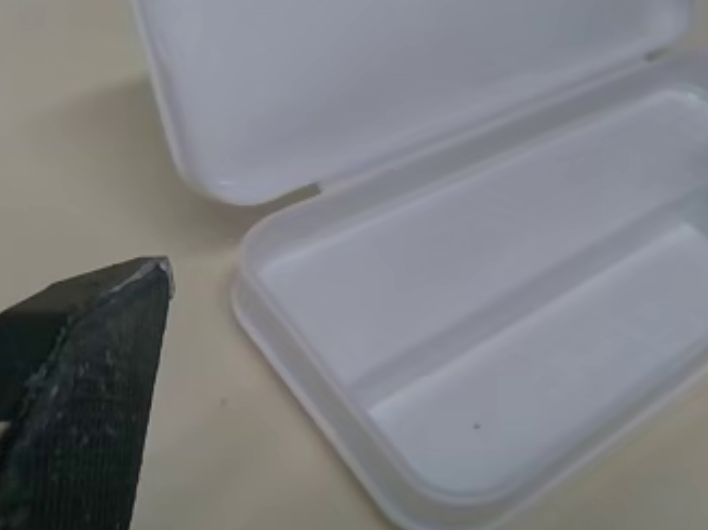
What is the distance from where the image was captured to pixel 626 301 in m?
0.222

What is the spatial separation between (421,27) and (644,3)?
9.5 centimetres

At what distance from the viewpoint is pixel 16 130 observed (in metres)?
0.232

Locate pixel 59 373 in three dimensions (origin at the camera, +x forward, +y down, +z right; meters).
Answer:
(0.072, 0.009, -0.024)

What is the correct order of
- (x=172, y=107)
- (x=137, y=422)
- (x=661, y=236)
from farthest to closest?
1. (x=661, y=236)
2. (x=172, y=107)
3. (x=137, y=422)

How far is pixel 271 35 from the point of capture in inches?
7.87

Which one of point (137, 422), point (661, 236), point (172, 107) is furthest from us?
point (661, 236)

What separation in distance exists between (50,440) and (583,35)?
22.9cm

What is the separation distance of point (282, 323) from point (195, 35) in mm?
67

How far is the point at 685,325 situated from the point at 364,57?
0.107 m

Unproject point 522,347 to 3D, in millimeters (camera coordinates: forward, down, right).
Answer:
(208, 20, 40)

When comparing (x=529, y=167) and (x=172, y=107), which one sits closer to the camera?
(x=172, y=107)

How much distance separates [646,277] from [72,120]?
0.162m

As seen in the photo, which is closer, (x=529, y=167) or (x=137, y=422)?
(x=137, y=422)

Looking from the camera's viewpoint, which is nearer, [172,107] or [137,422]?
[137,422]

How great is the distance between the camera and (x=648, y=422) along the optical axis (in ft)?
0.664

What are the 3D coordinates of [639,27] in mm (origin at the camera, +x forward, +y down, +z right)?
(275, -78, 94)

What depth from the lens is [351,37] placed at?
21.2 cm

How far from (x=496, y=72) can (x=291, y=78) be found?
68mm

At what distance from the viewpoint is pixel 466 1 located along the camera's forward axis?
0.230m

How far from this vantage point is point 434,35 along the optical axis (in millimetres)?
226

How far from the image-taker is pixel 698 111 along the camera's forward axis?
286mm

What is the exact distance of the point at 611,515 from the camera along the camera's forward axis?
185 mm
